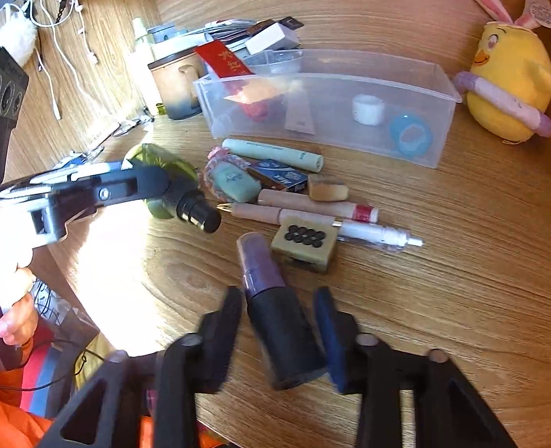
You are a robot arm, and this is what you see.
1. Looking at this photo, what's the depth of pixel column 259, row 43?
about 329mm
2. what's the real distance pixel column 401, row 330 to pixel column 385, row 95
about 166mm
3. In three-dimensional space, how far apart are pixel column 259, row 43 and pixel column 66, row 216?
about 399mm
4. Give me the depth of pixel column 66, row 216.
about 77mm
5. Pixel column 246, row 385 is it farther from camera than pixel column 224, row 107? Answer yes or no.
no
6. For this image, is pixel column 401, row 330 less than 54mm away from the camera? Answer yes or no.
no
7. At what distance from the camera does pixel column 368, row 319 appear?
about 114mm
